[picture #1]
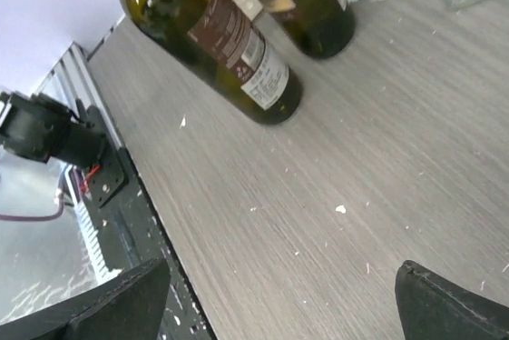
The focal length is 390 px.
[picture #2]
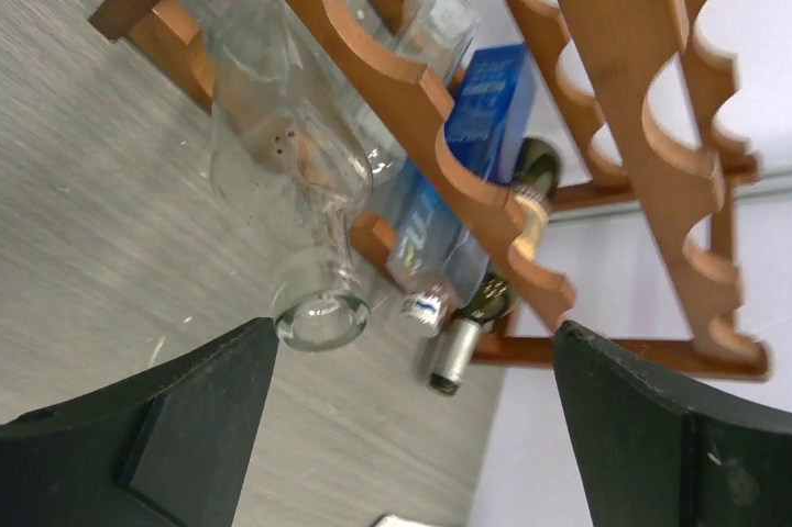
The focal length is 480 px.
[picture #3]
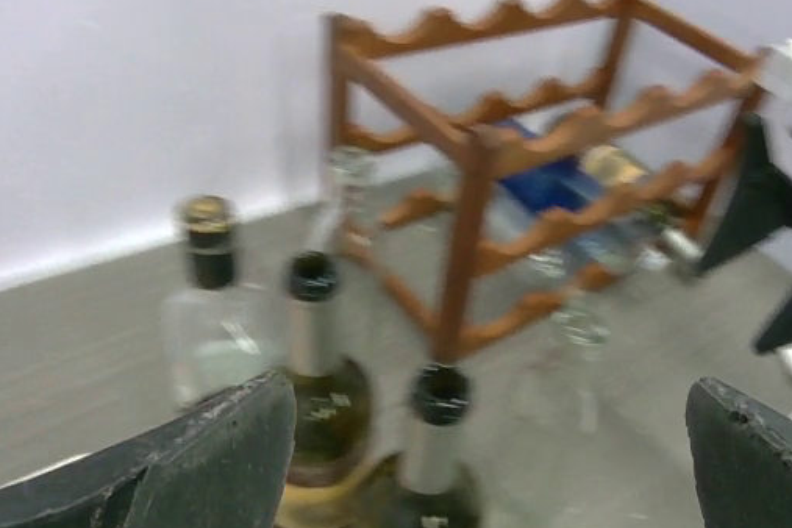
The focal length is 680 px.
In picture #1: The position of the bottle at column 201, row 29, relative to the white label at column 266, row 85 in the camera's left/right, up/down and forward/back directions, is 50 mm left, 21 mm up and 73 mm back.
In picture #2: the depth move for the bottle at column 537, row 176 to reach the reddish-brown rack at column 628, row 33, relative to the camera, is closer
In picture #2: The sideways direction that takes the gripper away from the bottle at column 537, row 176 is left.
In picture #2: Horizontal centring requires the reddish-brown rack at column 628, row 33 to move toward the left.
